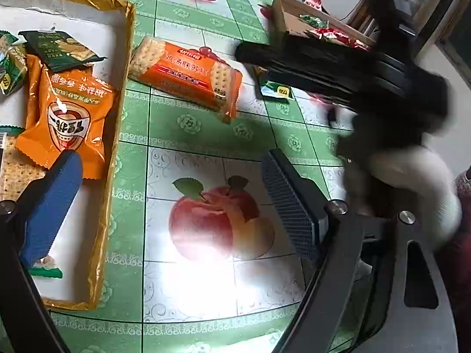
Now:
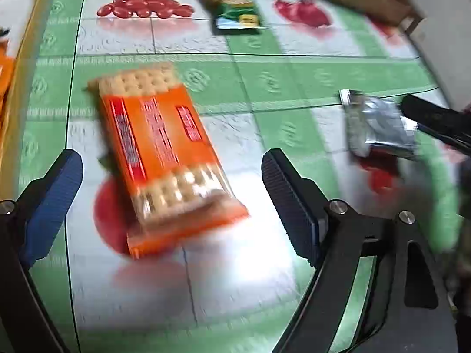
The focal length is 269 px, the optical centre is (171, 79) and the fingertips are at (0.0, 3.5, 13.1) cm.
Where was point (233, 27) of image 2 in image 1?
[272, 95]
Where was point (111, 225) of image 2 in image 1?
[182, 238]
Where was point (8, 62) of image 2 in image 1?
[107, 88]
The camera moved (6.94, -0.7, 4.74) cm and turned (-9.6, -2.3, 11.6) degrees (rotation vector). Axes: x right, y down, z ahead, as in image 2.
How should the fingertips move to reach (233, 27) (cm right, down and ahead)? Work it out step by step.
In image 1: (272, 95)
Lens distortion: too large to triangulate
Estimated depth ~ 24.9 cm
Right of the camera ~ 5.9 cm
Down from the camera ~ -5.0 cm
Offset = (right, down, depth) - fingertips = (5.9, -5.0, 24.9) - (0.0, 3.5, 13.1) = (5.9, -8.5, 11.8) cm
Would closing now pinch that exact spot? no
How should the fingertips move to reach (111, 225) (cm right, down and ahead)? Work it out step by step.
In image 1: (182, 238)
Lens distortion: too large to triangulate
Estimated depth ~ 13.7 cm
Right of the camera ~ -3.5 cm
Down from the camera ~ 8.5 cm
Offset = (right, down, depth) - fingertips = (-3.5, 8.5, 13.7) - (0.0, 3.5, 13.1) = (-3.5, 5.0, 0.6) cm
Would closing now pinch that exact spot? no
